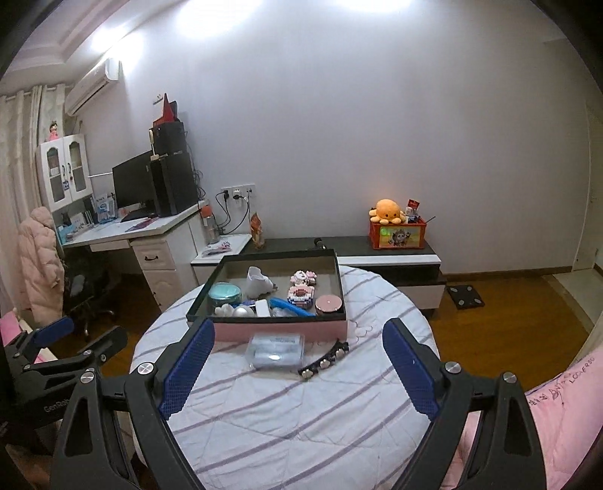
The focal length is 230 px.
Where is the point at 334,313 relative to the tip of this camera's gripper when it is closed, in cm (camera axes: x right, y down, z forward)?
(5.8, 5.0, 22.3)

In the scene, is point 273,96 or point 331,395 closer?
point 331,395

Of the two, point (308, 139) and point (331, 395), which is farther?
point (308, 139)

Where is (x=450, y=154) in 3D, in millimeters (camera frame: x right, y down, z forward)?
(999, -674, 1159)

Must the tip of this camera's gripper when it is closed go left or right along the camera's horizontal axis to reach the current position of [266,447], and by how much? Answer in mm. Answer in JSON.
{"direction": "left", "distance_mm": 39}

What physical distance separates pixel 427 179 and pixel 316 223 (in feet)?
2.63

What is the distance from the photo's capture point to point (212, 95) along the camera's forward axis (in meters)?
1.19

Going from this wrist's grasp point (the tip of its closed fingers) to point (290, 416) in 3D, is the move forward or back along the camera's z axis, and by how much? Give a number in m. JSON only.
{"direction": "forward", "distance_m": 0.125}

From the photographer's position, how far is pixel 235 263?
0.58 meters

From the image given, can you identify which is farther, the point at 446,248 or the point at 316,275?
the point at 446,248

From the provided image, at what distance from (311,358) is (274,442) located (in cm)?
15.2

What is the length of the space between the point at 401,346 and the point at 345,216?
1.44 metres

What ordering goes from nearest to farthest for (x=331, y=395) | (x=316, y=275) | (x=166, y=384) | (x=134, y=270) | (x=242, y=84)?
(x=166, y=384) → (x=331, y=395) → (x=316, y=275) → (x=242, y=84) → (x=134, y=270)

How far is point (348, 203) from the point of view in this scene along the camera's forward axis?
1430 mm

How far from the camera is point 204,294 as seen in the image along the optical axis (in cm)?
45.2

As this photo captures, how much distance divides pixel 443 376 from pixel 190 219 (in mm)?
1504

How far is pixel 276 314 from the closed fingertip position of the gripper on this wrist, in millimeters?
288

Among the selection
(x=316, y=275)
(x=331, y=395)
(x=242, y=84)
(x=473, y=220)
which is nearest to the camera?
(x=331, y=395)

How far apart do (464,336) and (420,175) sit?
1.04 m

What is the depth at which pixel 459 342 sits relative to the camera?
1.04 m

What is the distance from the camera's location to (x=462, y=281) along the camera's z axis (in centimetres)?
152.0

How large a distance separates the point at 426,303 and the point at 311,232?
87.3cm

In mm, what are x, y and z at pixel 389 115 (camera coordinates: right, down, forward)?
(557, -860, 1132)

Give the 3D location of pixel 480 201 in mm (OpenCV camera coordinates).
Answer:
(1316, -411, 1243)

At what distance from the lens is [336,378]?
0.993 feet

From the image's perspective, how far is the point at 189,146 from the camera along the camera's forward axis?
1358 mm

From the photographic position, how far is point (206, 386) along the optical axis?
11.89 inches
